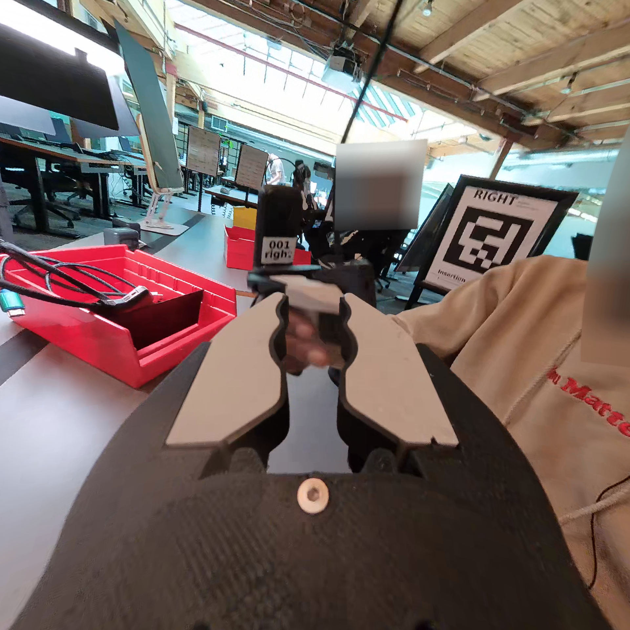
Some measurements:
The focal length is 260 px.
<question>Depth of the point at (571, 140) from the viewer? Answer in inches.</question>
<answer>186.5</answer>
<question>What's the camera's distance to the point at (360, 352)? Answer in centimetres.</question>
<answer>9.0</answer>
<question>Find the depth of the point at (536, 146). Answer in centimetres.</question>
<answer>490.1</answer>
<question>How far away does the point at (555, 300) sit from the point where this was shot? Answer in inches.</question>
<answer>13.7</answer>
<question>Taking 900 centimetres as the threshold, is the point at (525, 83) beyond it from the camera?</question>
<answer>no</answer>
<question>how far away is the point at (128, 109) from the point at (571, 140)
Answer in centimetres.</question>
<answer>710.3</answer>
